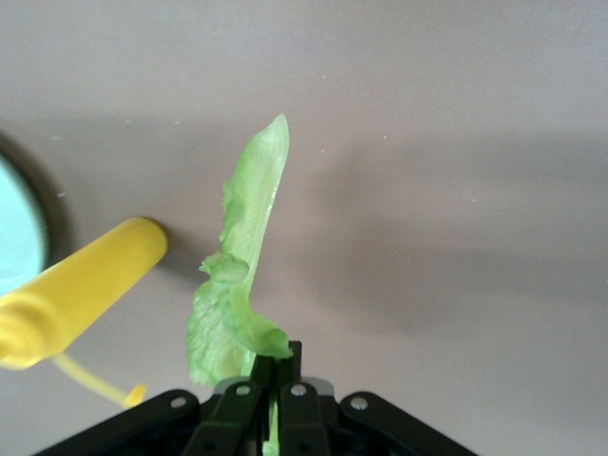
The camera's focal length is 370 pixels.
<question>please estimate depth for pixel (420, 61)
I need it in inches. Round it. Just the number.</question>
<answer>10</answer>
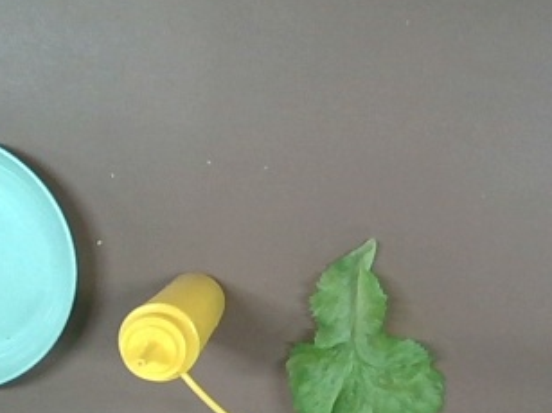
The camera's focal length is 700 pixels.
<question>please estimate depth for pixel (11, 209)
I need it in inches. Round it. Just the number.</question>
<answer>22</answer>
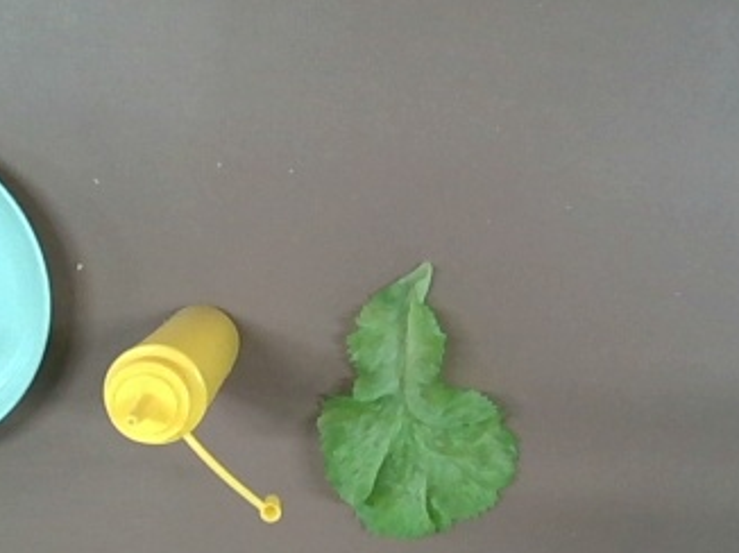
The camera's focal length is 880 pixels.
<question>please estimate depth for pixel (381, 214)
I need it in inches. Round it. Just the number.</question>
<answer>21</answer>
